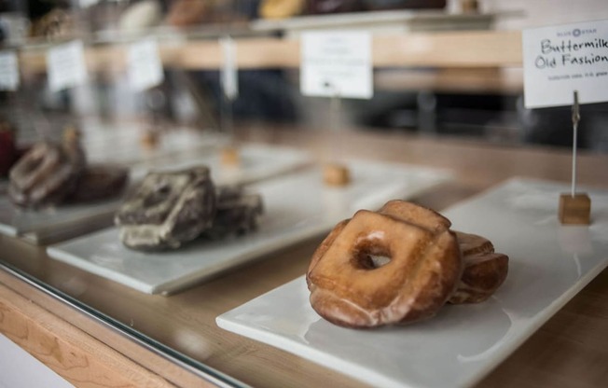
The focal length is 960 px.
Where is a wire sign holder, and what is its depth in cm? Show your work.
Pixel: (574, 200)
Edges: (574, 223), (575, 90)
Size in the image = sqrt((575 - 574)^2 + (223 - 90)^2) = 133 px
Real size ≈ 10.2 cm
Depth = focal length * real size / size in the image = 960 * 10.2 / 133 = 73.6 cm
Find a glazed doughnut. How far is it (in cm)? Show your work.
Pixel: (384, 268)
Edges: (310, 297), (457, 242)
Size in the image = sqrt((457 - 310)^2 + (297 - 242)^2) = 157 px
Real size ≈ 9.6 cm
Depth = focal length * real size / size in the image = 960 * 9.6 / 157 = 58.7 cm
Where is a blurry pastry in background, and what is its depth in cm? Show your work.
Pixel: (47, 173)
Edges: (12, 201), (79, 145)
Size in the image = sqrt((79 - 12)^2 + (201 - 145)^2) = 87 px
Real size ≈ 8.0 cm
Depth = focal length * real size / size in the image = 960 * 8.0 / 87 = 88.3 cm
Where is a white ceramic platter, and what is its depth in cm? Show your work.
Pixel: (274, 231)
Edges: (53, 256), (445, 173)
Size in the image = sqrt((445 - 53)^2 + (256 - 173)^2) = 401 px
Real size ≈ 33.3 cm
Depth = focal length * real size / size in the image = 960 * 33.3 / 401 = 79.7 cm
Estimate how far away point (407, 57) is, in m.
0.860
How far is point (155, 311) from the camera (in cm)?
67.2
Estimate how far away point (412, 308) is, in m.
0.570
